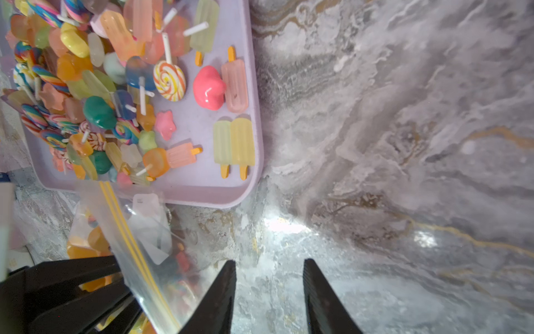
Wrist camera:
Query: In this wrist-cam shot, is the tray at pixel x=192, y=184 on the left or the right side of the fingers?
[A] right
[B] left
Result: [B]
Query: find the forward offset of the tray from the fingertips along the tool axis
[A] 65 mm
[B] 111 mm
[C] 38 mm
Result: [A]
